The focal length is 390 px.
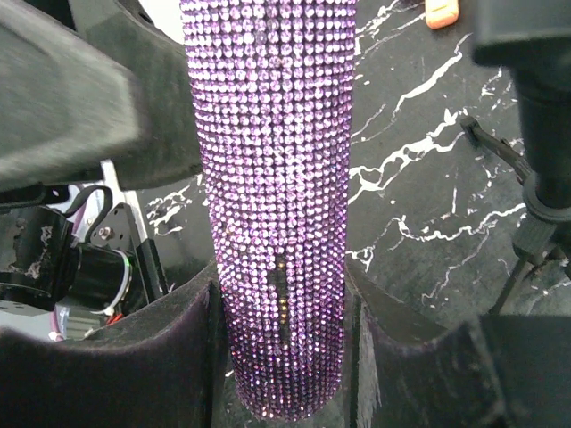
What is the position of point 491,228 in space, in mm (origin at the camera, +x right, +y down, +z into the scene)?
(121, 9, 220)

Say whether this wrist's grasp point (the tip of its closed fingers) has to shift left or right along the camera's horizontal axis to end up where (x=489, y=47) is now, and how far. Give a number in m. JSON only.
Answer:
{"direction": "right", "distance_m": 0.024}

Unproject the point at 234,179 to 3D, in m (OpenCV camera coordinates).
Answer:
(-0.011, -0.008, 0.088)

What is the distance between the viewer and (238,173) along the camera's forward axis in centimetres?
8.7

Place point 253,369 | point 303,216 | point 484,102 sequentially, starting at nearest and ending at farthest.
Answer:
1. point 303,216
2. point 253,369
3. point 484,102

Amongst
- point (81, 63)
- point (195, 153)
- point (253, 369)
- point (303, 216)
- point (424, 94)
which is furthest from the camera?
point (424, 94)

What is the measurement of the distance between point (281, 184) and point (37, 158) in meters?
0.05

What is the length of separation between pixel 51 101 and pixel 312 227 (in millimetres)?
58

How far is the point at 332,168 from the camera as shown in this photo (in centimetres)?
9.2

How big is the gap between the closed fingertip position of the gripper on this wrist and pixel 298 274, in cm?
5.1

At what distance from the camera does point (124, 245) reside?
0.42 meters

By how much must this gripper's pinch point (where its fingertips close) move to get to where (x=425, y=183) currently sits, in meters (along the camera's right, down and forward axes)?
(0.093, -0.040, 0.105)

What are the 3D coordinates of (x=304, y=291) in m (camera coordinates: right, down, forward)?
(0.005, 0.020, 0.101)

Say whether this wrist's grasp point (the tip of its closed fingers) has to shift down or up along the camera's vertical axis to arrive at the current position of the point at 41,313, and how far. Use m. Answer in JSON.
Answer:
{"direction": "down", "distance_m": 0.064}

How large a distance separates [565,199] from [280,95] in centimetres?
10.1

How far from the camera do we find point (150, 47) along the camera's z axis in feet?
0.41

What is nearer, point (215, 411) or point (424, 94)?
point (215, 411)

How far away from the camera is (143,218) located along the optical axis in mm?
433

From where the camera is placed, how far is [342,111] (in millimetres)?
88

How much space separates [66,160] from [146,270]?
0.34m

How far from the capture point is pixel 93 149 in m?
0.07

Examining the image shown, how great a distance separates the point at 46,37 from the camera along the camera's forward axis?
0.07 metres

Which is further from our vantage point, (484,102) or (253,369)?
(484,102)

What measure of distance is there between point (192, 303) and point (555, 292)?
0.624 feet

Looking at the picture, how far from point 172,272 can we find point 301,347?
0.29 m

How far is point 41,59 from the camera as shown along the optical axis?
0.226ft

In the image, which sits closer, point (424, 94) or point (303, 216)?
point (303, 216)
